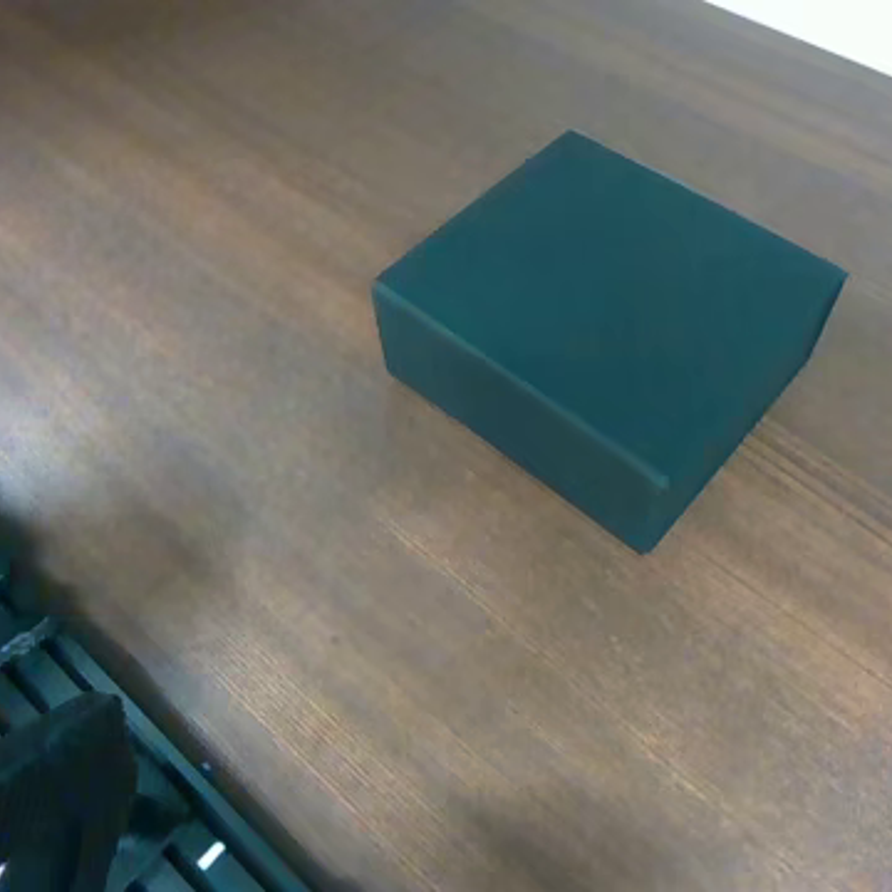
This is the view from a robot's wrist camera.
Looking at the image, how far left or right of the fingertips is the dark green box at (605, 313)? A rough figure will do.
right: 5cm

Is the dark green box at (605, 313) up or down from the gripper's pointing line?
down

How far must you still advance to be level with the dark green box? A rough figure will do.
36cm

